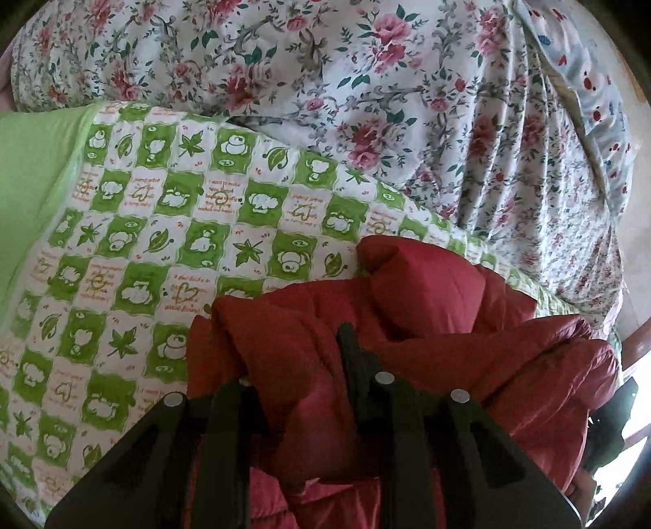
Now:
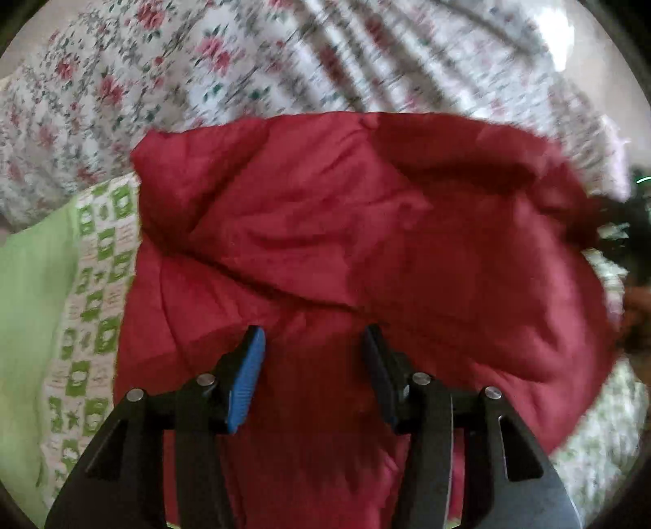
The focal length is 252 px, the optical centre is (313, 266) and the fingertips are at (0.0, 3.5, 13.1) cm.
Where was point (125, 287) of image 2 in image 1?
[122, 275]
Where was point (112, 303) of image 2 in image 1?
[95, 290]
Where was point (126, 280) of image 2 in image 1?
[125, 264]
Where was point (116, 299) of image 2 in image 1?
[105, 288]
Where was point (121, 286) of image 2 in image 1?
[116, 270]
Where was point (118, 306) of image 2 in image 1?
[105, 301]
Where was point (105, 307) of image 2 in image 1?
[84, 292]
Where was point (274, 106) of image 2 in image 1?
[403, 142]
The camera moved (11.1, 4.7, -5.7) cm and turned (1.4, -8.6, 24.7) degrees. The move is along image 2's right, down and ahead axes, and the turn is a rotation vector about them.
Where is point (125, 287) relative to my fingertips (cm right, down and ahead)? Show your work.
Match in image 1: (122, 275)
Lens distortion: too large to triangulate
Estimated depth ≈ 24.0 cm
Right of the camera ≈ -22.7 cm
Down from the camera ≈ 2.5 cm
From the fingertips = (right, down, depth) − fingertips = (-22.7, 2.5, 24.0) − (0.0, 3.5, 13.1) = (-22.7, -1.0, 10.9) cm
Between the fingers? no
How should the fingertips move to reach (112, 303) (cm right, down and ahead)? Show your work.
Match in image 1: (95, 290)
Lens distortion: too large to triangulate
Estimated depth ≈ 22.8 cm
Right of the camera ≈ -24.2 cm
Down from the camera ≈ 4.4 cm
From the fingertips = (right, down, depth) − fingertips = (-24.2, 4.4, 22.8) − (0.0, 3.5, 13.1) = (-24.2, 0.9, 9.7) cm
Between the fingers? no
